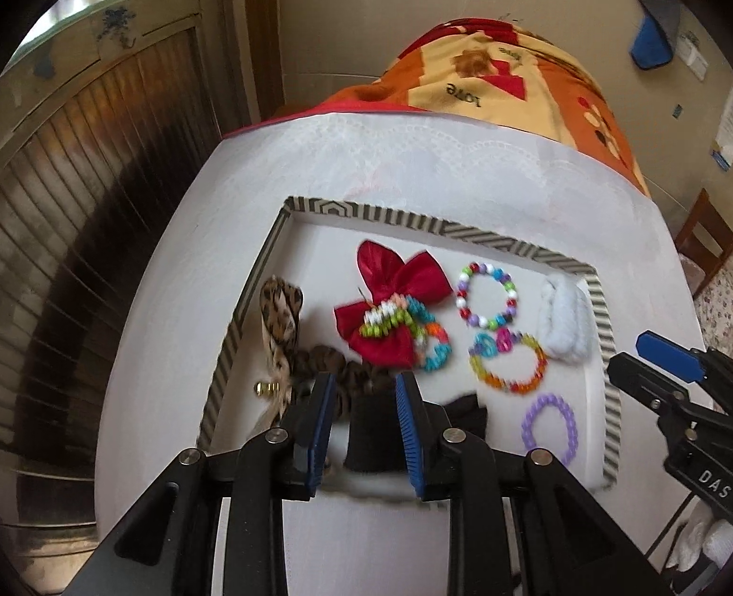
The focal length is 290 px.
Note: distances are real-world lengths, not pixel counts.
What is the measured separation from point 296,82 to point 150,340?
0.651m

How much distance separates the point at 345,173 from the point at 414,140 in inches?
3.64

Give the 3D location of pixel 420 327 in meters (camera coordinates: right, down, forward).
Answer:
(0.043, 0.023, 0.225)

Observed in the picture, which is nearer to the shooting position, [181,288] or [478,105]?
[181,288]

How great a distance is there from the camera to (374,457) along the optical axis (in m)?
0.140

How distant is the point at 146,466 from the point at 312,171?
13.04 inches

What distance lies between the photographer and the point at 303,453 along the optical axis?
0.071 metres

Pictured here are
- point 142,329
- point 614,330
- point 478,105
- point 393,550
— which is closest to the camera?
point 393,550

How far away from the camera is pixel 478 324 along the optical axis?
23.7cm

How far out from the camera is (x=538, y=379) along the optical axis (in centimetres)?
21.4

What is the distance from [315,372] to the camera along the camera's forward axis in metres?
0.195

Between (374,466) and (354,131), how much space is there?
326 millimetres

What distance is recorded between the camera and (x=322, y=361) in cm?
19.7

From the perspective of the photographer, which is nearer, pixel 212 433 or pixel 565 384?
pixel 212 433

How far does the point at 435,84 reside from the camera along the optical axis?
30.5 centimetres

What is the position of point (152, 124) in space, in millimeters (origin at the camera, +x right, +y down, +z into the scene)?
(-304, -250, 274)

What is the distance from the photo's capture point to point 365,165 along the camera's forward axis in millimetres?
295

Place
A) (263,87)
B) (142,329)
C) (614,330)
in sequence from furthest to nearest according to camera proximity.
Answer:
(263,87) > (614,330) > (142,329)

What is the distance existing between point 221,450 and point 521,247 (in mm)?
309

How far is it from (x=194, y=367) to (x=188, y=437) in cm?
5.8

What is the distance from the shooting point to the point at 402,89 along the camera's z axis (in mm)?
327

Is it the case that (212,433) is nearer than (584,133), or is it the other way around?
(212,433)

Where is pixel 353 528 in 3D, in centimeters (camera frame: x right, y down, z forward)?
(-0.9, 16.1, 15.6)
